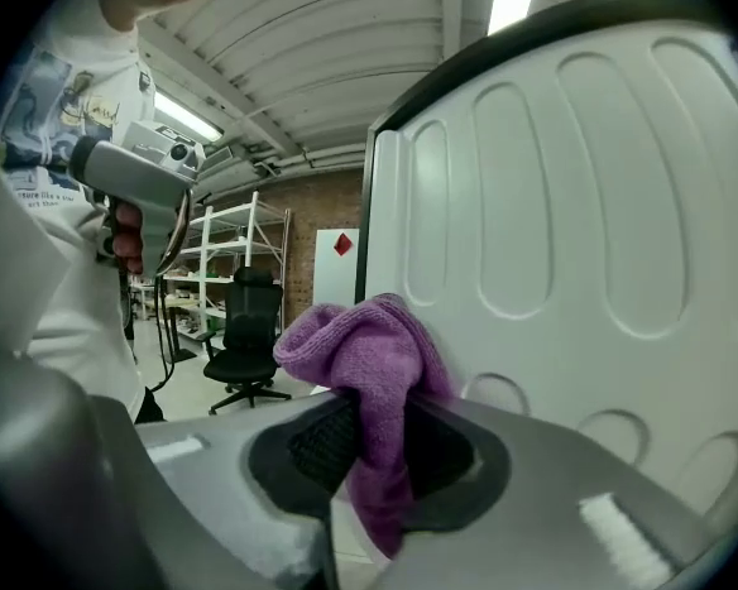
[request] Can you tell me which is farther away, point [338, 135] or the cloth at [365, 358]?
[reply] Point [338, 135].
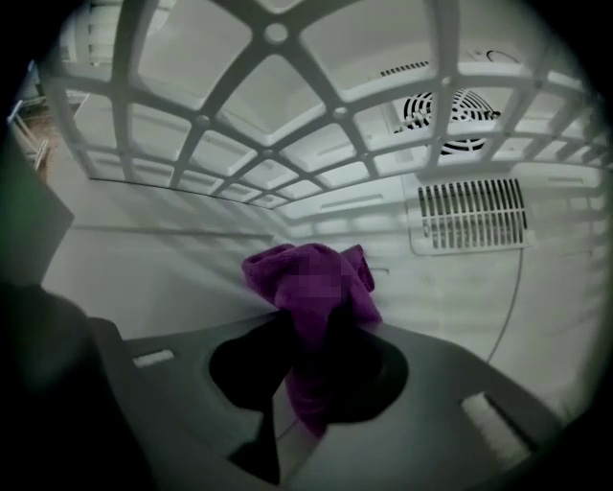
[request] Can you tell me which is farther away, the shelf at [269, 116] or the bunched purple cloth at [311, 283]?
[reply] The shelf.
